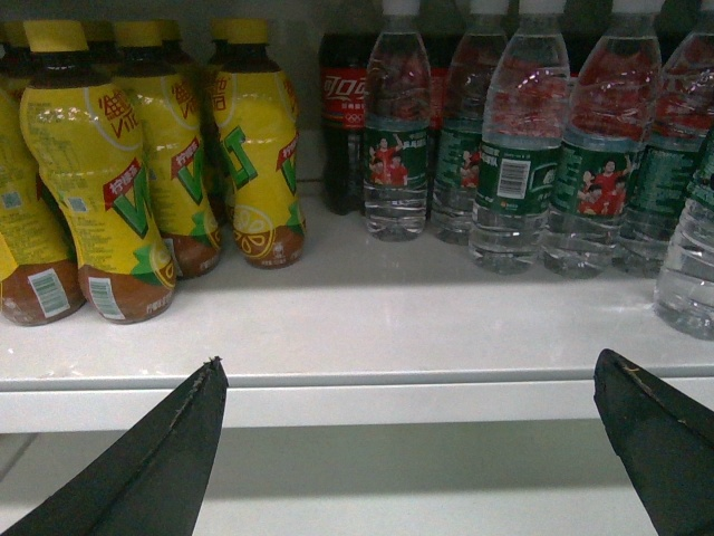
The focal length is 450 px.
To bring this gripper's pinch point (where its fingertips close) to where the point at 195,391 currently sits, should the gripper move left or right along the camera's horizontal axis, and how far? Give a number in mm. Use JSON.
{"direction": "left", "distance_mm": 42}

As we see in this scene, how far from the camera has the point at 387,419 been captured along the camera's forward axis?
310 millimetres

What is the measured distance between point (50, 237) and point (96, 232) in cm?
5.6

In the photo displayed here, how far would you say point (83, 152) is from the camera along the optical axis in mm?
273

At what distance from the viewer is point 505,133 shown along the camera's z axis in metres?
0.354

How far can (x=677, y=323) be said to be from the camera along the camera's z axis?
1.122 feet

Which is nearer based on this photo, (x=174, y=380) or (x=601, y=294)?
(x=174, y=380)

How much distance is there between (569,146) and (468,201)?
106 millimetres

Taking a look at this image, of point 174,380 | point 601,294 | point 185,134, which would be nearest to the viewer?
point 174,380

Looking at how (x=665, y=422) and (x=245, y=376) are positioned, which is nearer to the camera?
(x=665, y=422)

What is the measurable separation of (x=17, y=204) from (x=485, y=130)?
0.349 meters

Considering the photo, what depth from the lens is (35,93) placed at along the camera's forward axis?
10.33 inches

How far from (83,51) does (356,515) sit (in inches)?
18.52

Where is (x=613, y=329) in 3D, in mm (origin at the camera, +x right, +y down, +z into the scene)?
(188, 38, 346)

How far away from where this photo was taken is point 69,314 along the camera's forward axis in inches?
13.91

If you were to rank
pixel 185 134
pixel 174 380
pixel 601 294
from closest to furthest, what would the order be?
pixel 174 380
pixel 185 134
pixel 601 294

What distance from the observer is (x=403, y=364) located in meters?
0.313

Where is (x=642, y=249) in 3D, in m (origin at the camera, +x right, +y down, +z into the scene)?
(0.242, -0.028, 0.398)

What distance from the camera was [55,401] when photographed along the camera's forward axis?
0.292 meters

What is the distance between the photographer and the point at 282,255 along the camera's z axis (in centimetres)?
41.0

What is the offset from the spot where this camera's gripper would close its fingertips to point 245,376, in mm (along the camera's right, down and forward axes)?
(-91, 42, 202)

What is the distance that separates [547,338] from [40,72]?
37.9 centimetres

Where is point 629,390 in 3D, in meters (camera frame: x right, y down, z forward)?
(0.051, 0.021, 0.087)

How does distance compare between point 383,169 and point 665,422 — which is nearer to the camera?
point 665,422

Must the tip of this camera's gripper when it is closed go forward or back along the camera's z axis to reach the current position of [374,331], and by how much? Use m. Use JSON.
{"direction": "forward", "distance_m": 0.246}

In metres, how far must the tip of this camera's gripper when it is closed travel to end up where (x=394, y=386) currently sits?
0.208

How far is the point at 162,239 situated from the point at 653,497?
34.7cm
